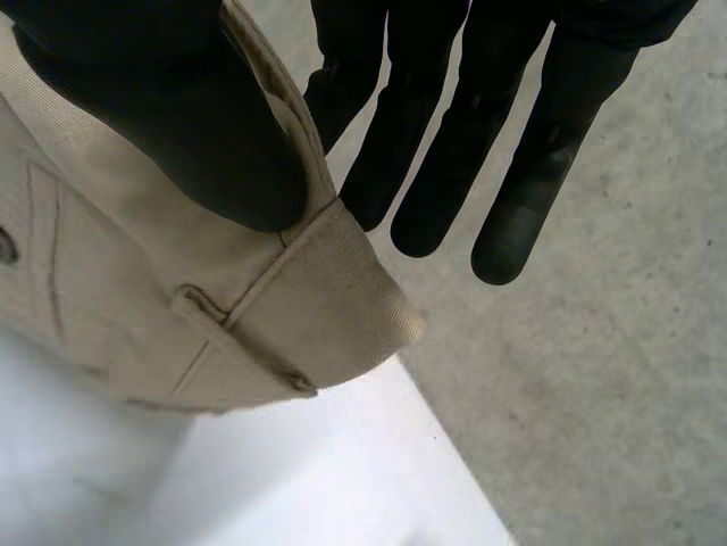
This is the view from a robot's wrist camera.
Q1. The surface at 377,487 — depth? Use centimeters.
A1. 49.8 centimeters

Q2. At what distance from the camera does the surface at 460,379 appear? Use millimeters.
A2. 701 millimeters

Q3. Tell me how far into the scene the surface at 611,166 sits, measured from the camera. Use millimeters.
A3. 589 millimeters

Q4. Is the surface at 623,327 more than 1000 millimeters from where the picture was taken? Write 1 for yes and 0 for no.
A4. 0

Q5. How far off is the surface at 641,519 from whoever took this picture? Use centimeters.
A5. 59.7 centimeters

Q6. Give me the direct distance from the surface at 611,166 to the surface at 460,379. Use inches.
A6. 14.7 inches

